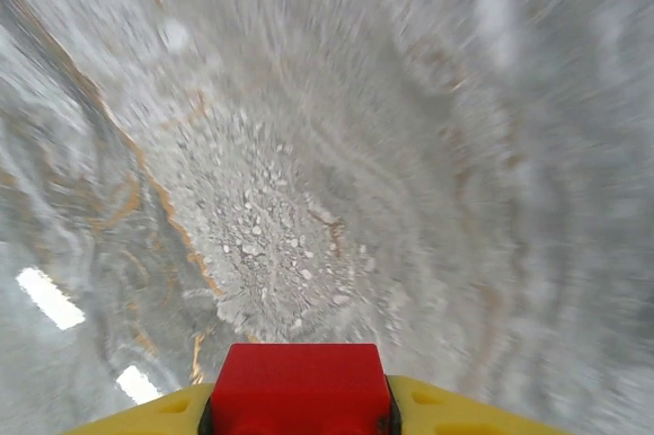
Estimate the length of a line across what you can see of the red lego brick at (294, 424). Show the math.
Real size: about 3.0 cm
Edges: (213, 424), (388, 424)
Size in the image = 388 - 213 = 175 px
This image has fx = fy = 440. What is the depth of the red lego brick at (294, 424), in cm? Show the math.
Depth = focal length * real size / size in the image = 440 * 3.0 / 175 = 7.5 cm
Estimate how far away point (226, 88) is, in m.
0.16
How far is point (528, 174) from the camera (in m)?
0.16
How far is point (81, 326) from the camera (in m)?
0.17
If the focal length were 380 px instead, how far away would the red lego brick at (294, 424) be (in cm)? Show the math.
Depth = focal length * real size / size in the image = 380 * 3.0 / 175 = 6.5 cm
